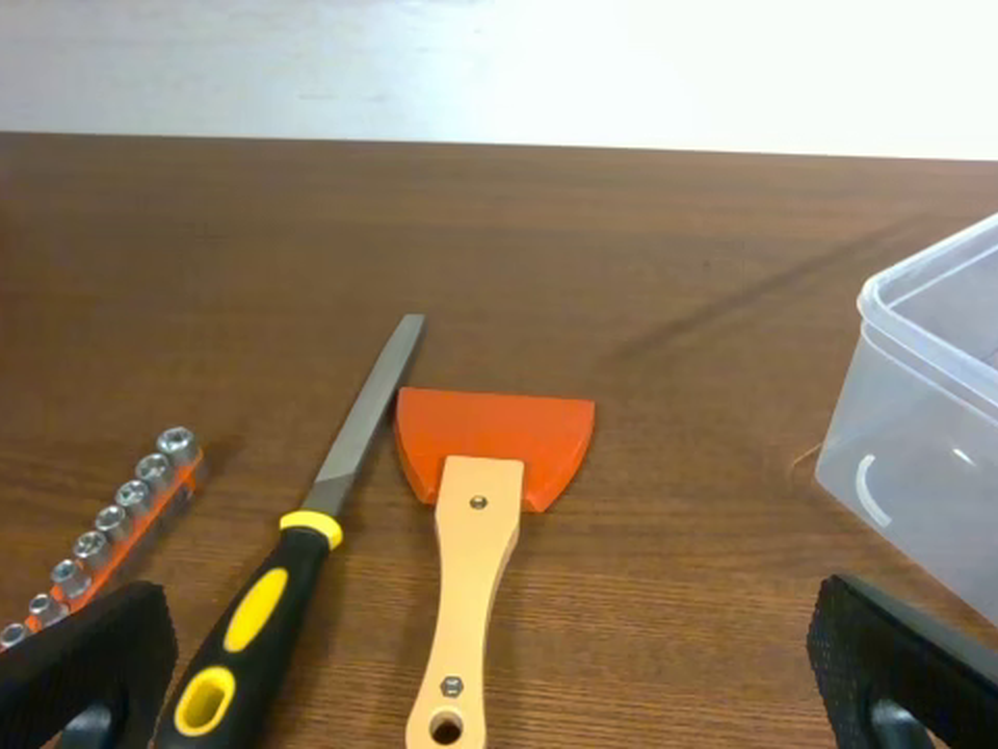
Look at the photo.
Figure out whether the container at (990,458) lies left or right of the hand.
right
Looking at the gripper, is the grey blade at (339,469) off to its left or its right?
left
How far are the tips of the gripper jaws from the orange-bladed scraper (centimeters)? No need to be exact. Leave out the unit.
21
Say the depth of the grey blade. In centimeters, please. No need to be exact. Leave out the unit.
30
